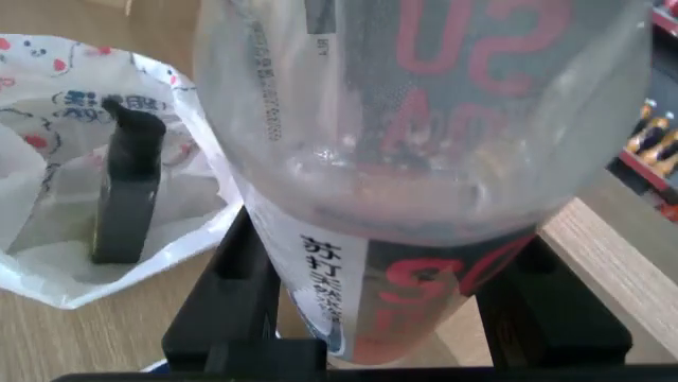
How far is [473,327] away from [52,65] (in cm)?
51.5

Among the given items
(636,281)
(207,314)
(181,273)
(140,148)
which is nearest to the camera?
(207,314)

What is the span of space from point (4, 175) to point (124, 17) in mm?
413

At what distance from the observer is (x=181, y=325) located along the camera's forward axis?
0.230ft

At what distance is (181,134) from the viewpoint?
0.38 metres

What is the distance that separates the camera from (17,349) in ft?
0.72

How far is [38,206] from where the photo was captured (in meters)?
0.28

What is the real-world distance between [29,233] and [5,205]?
0.098 ft

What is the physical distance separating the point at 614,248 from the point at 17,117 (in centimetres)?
47.9

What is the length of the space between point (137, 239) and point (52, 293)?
2.91 inches

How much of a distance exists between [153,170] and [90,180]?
11.0 centimetres

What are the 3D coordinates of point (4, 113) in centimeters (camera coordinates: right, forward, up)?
(-30.9, 31.7, 7.1)

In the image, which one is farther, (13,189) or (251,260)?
(13,189)

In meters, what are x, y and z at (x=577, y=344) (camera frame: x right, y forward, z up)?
(0.045, 0.065, -0.029)

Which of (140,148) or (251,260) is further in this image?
(140,148)

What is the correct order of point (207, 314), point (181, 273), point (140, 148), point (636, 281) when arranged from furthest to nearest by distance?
point (181, 273)
point (140, 148)
point (636, 281)
point (207, 314)

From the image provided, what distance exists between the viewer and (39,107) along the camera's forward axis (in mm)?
345

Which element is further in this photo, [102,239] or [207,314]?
[102,239]

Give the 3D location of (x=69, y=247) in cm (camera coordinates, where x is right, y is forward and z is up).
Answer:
(-21.5, 27.3, -4.6)

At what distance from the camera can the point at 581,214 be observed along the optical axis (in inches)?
7.21

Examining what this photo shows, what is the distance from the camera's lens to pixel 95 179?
32.6cm

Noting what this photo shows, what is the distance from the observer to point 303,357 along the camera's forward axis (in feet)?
0.21

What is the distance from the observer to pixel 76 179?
0.32 meters
